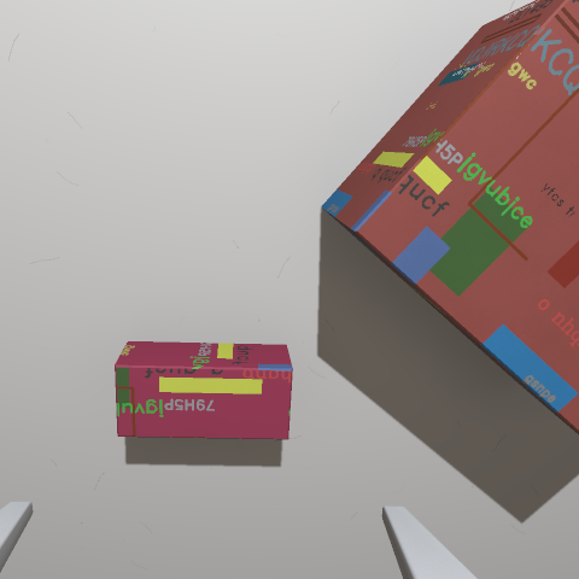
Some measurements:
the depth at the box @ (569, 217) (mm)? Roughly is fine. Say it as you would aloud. One hundred eighty-three millimetres
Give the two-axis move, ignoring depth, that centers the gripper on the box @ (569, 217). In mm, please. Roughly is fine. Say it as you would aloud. Right by one hundred twenty-five millimetres, up by seventy-nine millimetres
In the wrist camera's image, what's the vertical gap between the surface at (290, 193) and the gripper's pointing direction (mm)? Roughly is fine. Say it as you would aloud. Up by eighty-two millimetres
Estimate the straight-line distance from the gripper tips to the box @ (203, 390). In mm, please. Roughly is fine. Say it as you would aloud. Ninety-four millimetres
